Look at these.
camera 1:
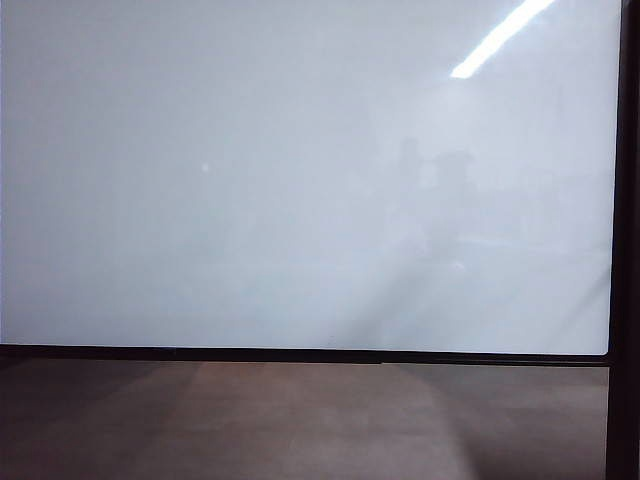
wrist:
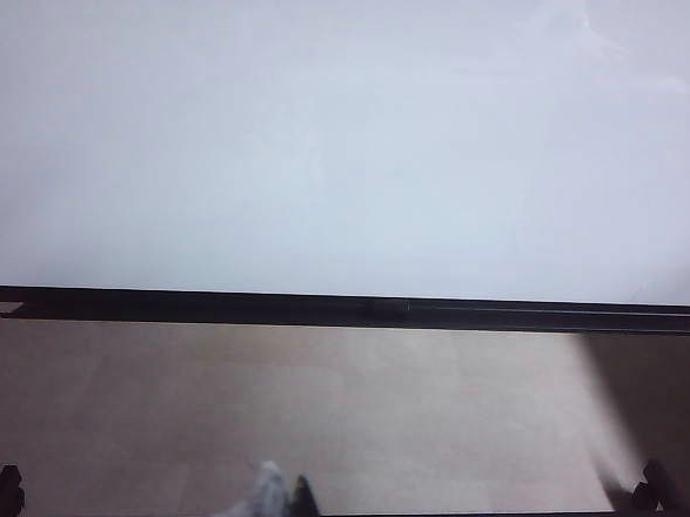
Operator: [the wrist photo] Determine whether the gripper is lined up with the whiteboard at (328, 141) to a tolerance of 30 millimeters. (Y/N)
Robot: Y
